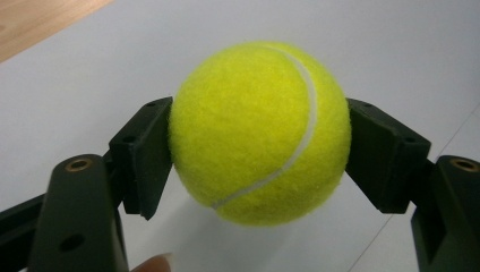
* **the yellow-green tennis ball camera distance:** 78 mm.
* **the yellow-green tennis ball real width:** 68 mm.
